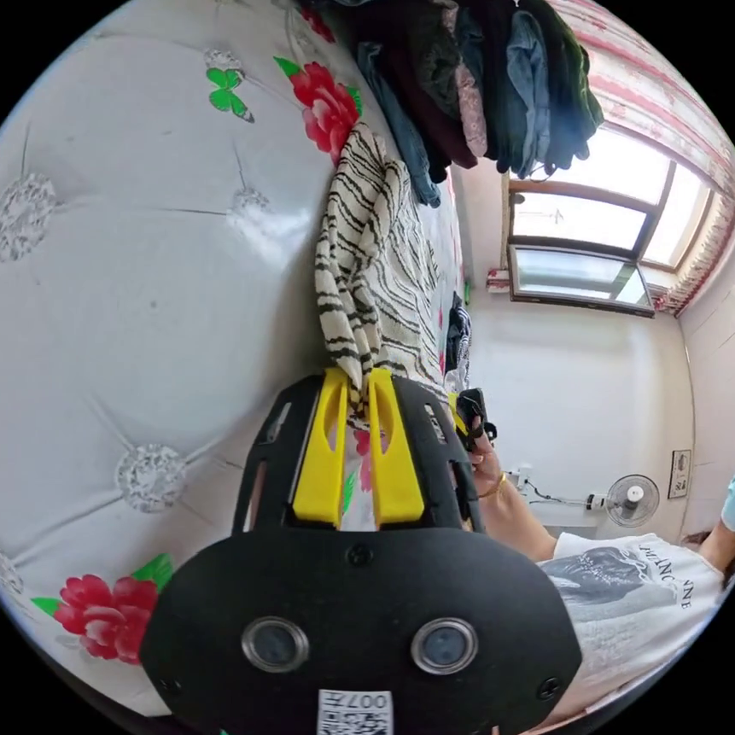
From where this photo was taken, how far away is pixel (172,421) in centimeters? Roughly is fine.
The z-distance from the camera to pixel (172,421) is 8 centimetres.
Pixel (451,189) closer than pixel (446,504)? True or false?
False.
How far from the camera would you say pixel (324,493) is in centimeters? Roughly is fine.
From the lens, pixel (324,493) is about 7 centimetres away.
How far away does pixel (209,210) sit from the point where this was shot in centimeters? Roughly is fine.
The camera is separated from pixel (209,210) by 8 centimetres.
Which is farther from the spot the photo was taken from, pixel (349,181) or pixel (483,302)?
Out of pixel (349,181) and pixel (483,302), the one further from the camera is pixel (483,302).
Q: distance between pixel (349,181) and pixel (172,421) in centimeters? Roughly is fine.
A string stretched from pixel (349,181) to pixel (172,421) would measure 22 centimetres.
So how far is pixel (483,302) from pixel (324,493) in centimeters? Roughly is fine.
Pixel (324,493) lies at a distance from pixel (483,302) of about 226 centimetres.
What distance separates pixel (446,504) from pixel (451,189) in centimeters? Roughly is fine.
The distance from pixel (446,504) to pixel (451,189) is 142 centimetres.
